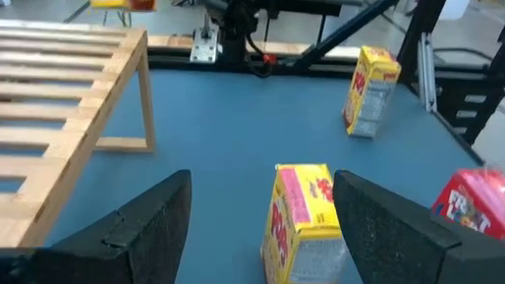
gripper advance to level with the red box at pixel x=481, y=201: 11.4cm.
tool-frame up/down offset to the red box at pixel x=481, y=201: 8.2cm down.
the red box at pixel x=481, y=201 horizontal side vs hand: Right.
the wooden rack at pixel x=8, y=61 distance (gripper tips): 27.1cm.
